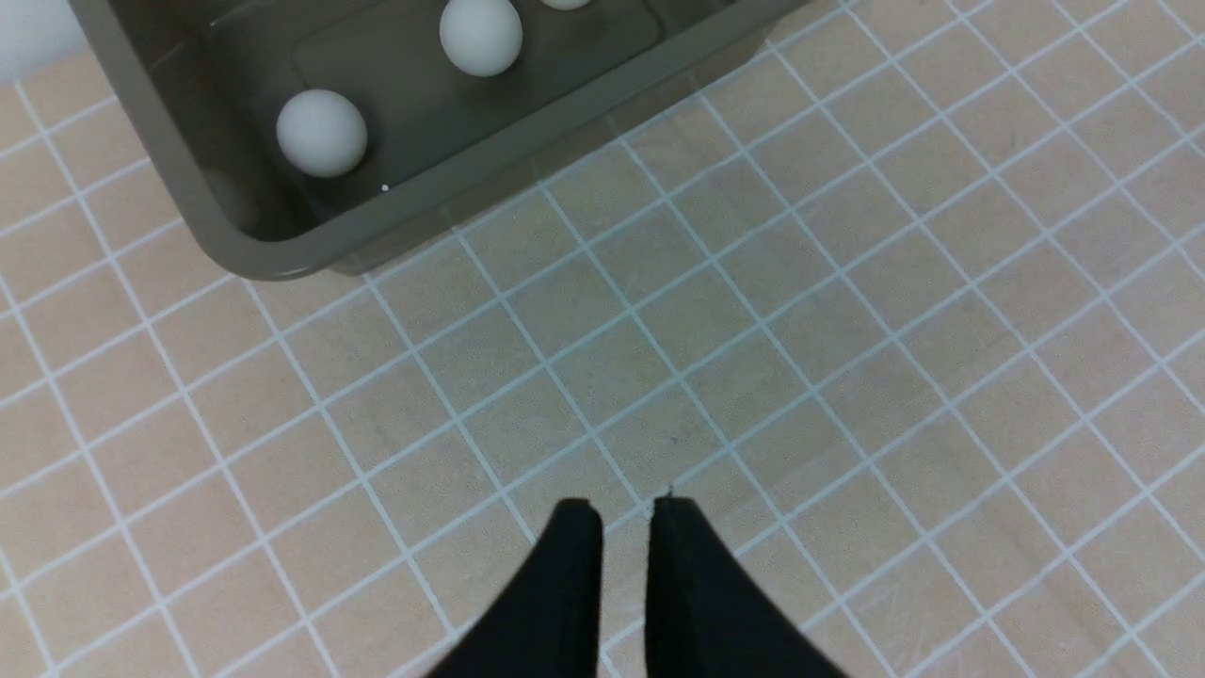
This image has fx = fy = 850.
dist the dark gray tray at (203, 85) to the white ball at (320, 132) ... 2.3 inches
